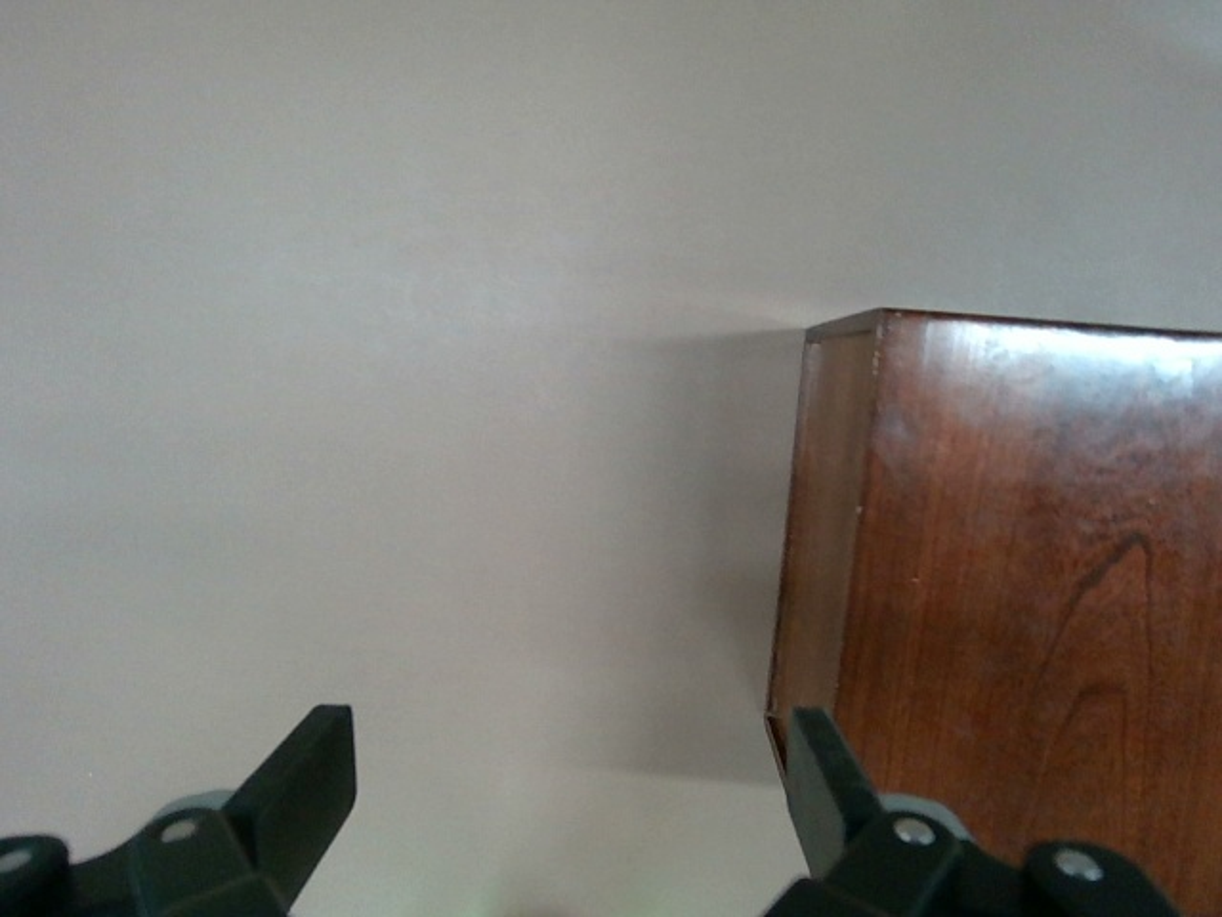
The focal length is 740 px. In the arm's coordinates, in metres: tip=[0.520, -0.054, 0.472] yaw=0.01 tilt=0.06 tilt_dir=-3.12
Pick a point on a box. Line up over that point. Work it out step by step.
Box: at (1012, 575)
Where the gripper would land: (638, 489)
Offset right in the image ≈ 0.220 m
Offset up in the image ≈ -0.025 m
Image right, in the arm's axes = (cos(yaw), sin(yaw)) = (cos(0.01), sin(0.01)) = (1.000, 0.010)
Image up, in the arm's axes = (-sin(yaw), cos(yaw)) = (-0.010, 1.000)
Move = offset right × image right + offset up × image up = 0.220 × (1.000, 0.010) + (-0.025) × (-0.010, 1.000) = (0.220, -0.023) m
Goal = tip + move = (0.520, -0.054) + (0.220, -0.023) = (0.740, -0.077) m
Distance to move = √(0.220² + (-0.023)²) = 0.221 m
Lined up already (within 0.02 m)? 0.221 ≥ 0.02, so no
